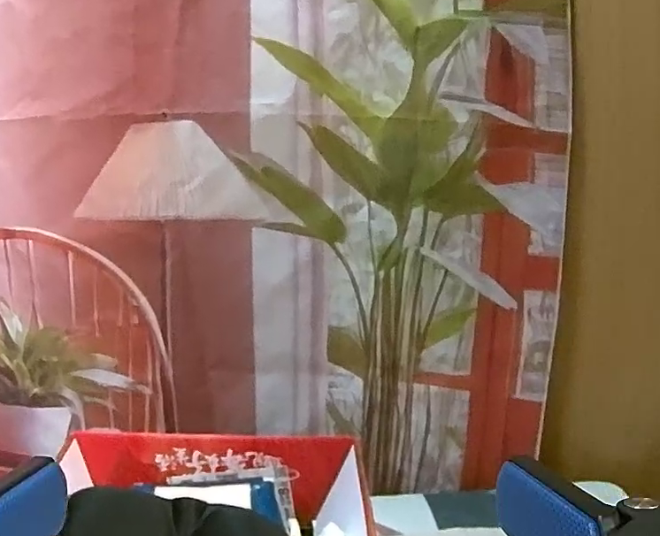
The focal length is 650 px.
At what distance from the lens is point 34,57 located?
2.506 feet

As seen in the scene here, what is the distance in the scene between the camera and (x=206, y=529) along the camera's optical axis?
567 millimetres

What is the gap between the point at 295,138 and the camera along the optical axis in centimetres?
80.1

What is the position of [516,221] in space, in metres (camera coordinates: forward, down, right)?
(0.829, -0.061, 0.240)

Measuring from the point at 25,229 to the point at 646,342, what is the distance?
2.798 feet

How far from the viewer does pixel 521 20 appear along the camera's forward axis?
774mm

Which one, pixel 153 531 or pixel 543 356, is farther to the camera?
pixel 543 356

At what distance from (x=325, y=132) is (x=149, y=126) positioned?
21.7 centimetres

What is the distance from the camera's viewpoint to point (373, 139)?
0.81m

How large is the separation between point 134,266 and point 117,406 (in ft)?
0.67

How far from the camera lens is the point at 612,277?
2.717 ft

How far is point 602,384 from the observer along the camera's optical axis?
2.829 feet

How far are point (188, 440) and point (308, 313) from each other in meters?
0.25

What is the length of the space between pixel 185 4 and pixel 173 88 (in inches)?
4.24

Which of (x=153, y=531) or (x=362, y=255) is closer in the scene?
(x=153, y=531)

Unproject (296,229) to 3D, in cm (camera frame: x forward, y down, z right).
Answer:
(82.8, -4.8, -4.1)

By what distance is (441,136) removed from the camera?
31.68 inches

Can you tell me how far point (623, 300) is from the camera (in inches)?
32.71

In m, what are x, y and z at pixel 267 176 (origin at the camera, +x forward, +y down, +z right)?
(0.811, -0.113, -0.076)

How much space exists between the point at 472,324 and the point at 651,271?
0.843 ft

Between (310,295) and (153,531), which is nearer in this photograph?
(153,531)
